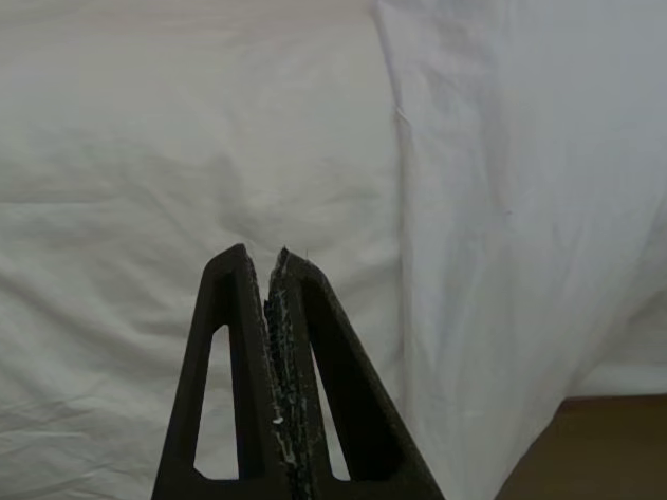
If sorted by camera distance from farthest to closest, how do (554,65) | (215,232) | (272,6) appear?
(272,6) → (554,65) → (215,232)

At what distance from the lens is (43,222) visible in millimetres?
491

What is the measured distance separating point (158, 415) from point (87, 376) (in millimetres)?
66

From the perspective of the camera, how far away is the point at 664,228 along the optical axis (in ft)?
1.719

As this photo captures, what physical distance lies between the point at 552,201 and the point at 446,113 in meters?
0.101

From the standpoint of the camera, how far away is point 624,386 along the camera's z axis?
683mm

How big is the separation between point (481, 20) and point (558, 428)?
0.483 m

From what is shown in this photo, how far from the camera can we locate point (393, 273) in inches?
20.78

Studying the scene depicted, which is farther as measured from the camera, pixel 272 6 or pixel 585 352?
pixel 272 6

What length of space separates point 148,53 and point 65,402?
300 mm

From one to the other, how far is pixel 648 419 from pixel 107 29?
0.743m

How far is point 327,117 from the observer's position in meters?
0.546

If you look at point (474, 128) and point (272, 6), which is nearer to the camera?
point (474, 128)

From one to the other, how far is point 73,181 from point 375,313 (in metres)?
0.250

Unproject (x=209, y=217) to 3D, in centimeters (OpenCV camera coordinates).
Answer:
(-9.5, -2.5, 51.3)

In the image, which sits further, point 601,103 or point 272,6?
point 272,6

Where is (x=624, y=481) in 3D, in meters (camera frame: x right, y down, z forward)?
(0.365, 0.297, 0.923)

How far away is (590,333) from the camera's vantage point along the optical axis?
0.527m

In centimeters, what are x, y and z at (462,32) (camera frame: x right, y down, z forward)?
(9.9, -17.4, 58.9)

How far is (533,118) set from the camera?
533 millimetres

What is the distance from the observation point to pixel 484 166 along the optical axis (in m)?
0.525

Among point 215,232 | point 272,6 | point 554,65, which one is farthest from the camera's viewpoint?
point 272,6

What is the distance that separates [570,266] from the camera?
1.675 ft
